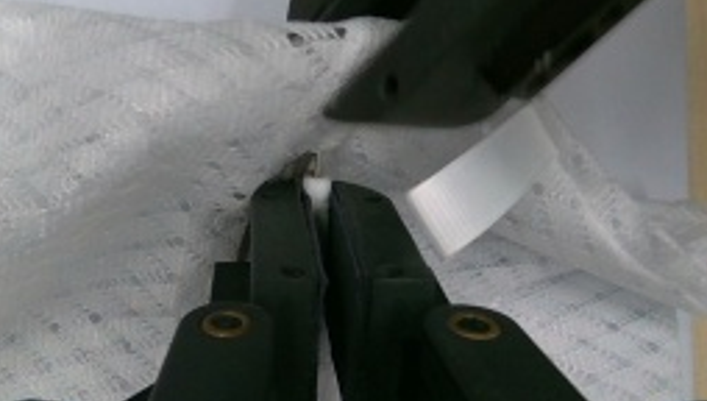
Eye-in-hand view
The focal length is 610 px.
**What's the range from the camera to the surface at x=299, y=374? (in cm) Return JSON.**
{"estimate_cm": 6.1}

**Estimate the distance between the camera and the surface at x=385, y=396. (in cm) Return JSON.**
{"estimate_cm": 6.4}

**Is the surface at x=669, y=76 nearer to the point the photo was taken from than the surface at x=304, y=179? Return JSON.**
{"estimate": false}

**Depth to the surface at x=396, y=249, please. (in cm) Return JSON.**
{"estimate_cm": 6.8}

**The surface at x=530, y=140 nearer to the lens than the surface at x=661, y=146? Return JSON.**
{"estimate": true}

**What's the distance between the surface at x=304, y=179 and the surface at x=530, y=140? (in cm) Return JSON.**
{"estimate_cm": 3.2}

**what's the real distance the surface at x=385, y=396 to the surface at x=669, y=76
(in cm) Return JSON.**
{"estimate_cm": 12.1}

**What distance separates the surface at x=661, y=146 from the surface at x=299, y=374? (in cm) Return JSON.**
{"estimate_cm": 11.5}

